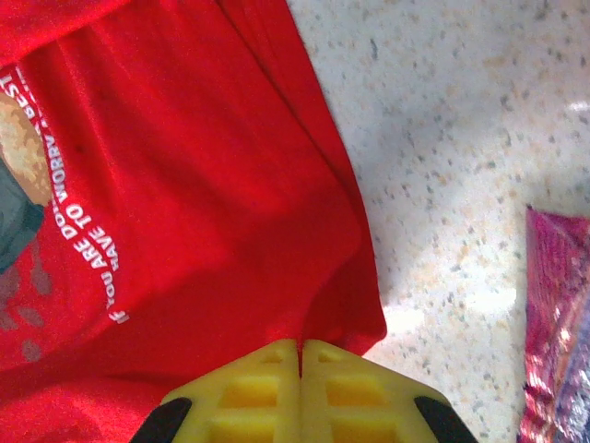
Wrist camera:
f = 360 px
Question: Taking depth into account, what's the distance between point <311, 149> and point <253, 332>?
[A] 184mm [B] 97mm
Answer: [B] 97mm

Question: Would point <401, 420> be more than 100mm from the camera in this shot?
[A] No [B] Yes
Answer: [A] No

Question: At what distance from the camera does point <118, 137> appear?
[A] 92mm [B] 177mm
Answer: [B] 177mm

